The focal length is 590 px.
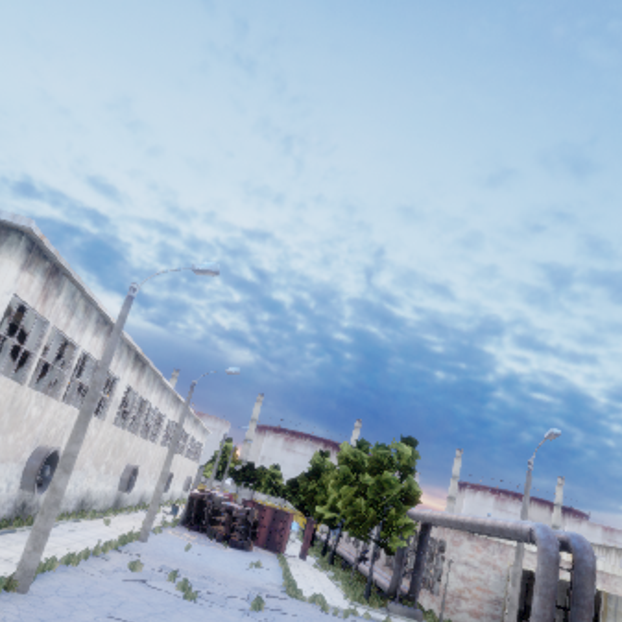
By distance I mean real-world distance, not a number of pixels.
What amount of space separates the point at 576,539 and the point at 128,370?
26743 millimetres

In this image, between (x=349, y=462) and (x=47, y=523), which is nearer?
(x=47, y=523)

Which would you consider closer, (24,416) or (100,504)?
(24,416)

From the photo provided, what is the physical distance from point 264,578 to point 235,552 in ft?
27.6

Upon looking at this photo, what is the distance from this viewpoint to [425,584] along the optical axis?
127 feet

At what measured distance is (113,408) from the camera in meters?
35.4

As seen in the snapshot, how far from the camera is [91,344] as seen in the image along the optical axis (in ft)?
93.6

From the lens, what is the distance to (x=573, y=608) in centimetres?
1676

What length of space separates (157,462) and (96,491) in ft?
58.1

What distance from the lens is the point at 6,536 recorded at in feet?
74.2

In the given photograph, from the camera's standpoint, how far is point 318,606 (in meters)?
27.5

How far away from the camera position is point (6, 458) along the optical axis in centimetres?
2279

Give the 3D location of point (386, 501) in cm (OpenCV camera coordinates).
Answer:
(404, 1038, 3305)

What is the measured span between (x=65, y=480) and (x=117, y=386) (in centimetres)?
1887

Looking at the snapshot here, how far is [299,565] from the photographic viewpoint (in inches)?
1688

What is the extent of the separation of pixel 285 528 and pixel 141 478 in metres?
12.6

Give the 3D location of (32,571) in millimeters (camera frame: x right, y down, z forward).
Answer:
(-7490, 6934, 15854)

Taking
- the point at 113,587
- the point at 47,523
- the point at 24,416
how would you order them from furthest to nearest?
1. the point at 24,416
2. the point at 113,587
3. the point at 47,523

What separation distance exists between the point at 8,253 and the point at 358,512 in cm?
2367

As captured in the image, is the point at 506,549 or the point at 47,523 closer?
the point at 47,523

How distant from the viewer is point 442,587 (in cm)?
3474

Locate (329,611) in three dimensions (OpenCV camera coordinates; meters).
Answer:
(0.73, 13.30, 26.87)

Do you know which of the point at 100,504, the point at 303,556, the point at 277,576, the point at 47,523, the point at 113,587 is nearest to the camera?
the point at 47,523
